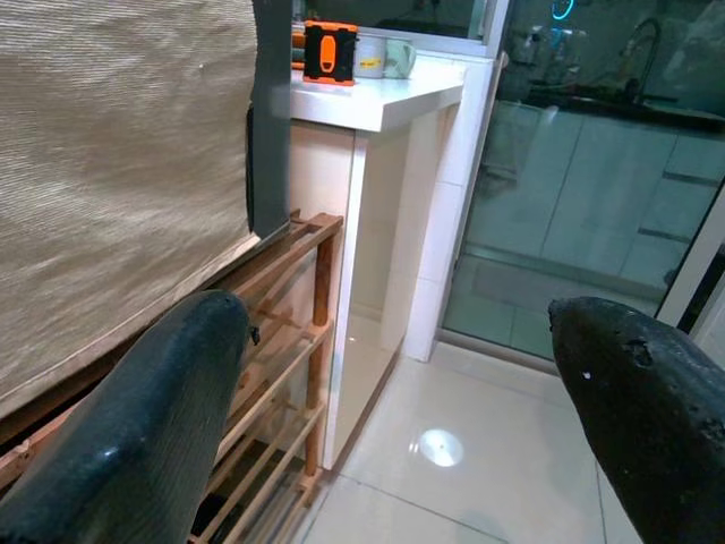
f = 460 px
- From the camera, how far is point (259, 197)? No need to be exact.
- Close to 48 cm.
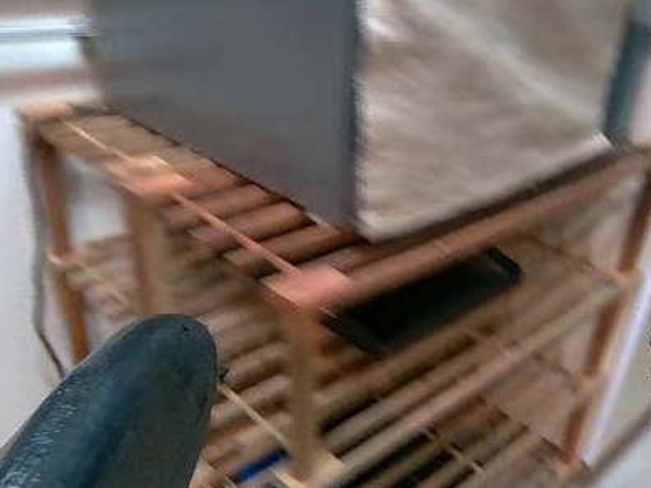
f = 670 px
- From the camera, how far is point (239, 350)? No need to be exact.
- Close to 72 cm.
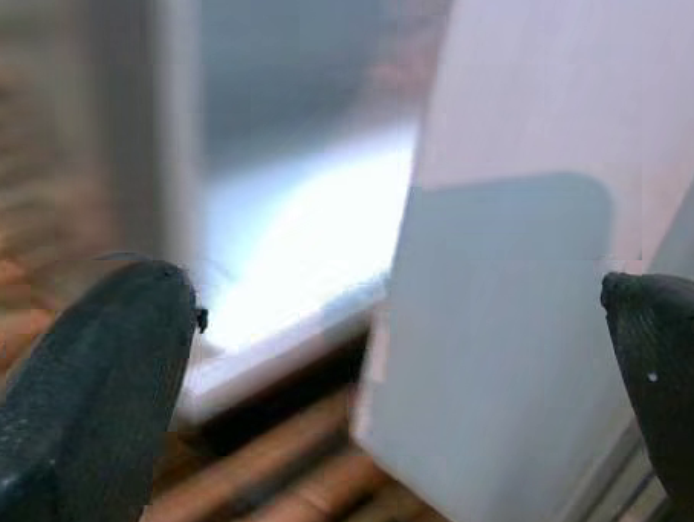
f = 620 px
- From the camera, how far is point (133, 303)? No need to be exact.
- Close to 8 cm.
